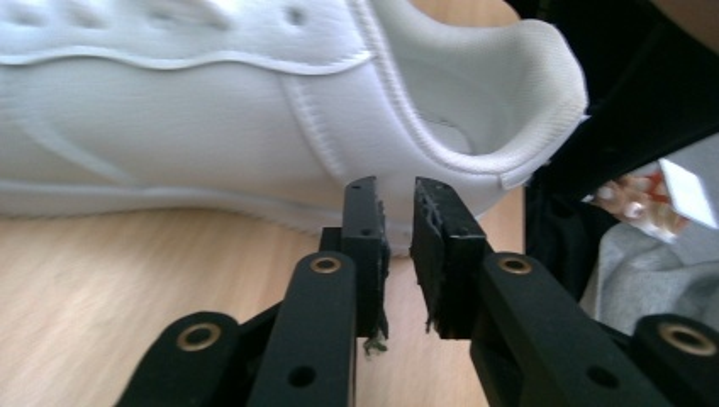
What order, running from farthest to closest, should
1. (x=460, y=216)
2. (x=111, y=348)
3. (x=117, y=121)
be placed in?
(x=111, y=348)
(x=117, y=121)
(x=460, y=216)

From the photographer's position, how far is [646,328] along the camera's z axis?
0.06 m

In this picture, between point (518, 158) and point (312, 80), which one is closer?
point (312, 80)

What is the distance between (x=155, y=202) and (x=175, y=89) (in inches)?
2.27

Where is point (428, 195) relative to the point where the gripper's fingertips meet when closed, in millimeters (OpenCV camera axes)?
(8, -4, -17)

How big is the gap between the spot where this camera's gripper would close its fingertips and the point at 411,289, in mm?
84

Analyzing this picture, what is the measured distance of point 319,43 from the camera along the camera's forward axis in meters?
0.10

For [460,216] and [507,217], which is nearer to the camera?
[460,216]

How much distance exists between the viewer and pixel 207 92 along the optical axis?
10.3cm

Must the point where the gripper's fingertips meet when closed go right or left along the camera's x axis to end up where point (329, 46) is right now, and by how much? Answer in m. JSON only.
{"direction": "left", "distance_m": 0.018}

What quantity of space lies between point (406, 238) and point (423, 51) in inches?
3.58

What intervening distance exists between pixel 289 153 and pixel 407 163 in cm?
4.0

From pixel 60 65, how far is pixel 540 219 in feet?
0.84

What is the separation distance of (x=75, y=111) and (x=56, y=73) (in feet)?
0.03

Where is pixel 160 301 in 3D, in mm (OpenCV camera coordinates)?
(-75, 37, 138)

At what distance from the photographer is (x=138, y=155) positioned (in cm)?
11.5

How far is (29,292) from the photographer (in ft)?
0.41

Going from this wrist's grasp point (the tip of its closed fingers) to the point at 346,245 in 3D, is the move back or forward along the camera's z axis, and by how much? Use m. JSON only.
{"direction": "back", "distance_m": 0.033}

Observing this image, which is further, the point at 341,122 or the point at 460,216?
the point at 341,122

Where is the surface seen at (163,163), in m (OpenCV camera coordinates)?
(-0.064, -0.013, 0.119)

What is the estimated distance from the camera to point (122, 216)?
0.475 feet

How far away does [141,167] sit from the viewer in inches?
4.73

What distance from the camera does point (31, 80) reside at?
9.5 cm

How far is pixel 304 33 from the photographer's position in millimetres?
97

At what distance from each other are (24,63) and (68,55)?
0.01 m

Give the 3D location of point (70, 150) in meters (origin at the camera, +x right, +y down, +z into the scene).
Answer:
(-0.086, -0.016, 0.109)

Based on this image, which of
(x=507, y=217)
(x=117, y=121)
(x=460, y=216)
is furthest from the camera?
(x=507, y=217)
